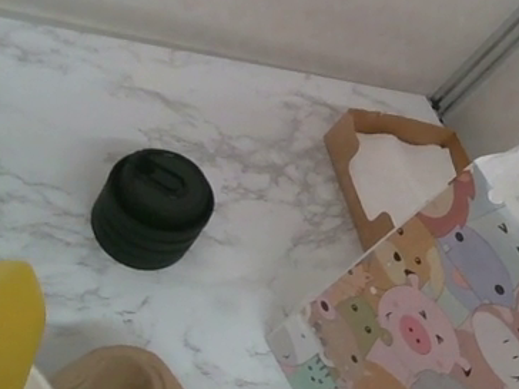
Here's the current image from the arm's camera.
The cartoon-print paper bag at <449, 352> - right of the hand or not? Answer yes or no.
yes

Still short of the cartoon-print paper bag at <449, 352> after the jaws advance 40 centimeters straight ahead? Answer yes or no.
no

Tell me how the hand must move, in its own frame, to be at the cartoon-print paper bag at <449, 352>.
8.0 centimeters right / 22.4 centimeters down / 16.4 centimeters forward

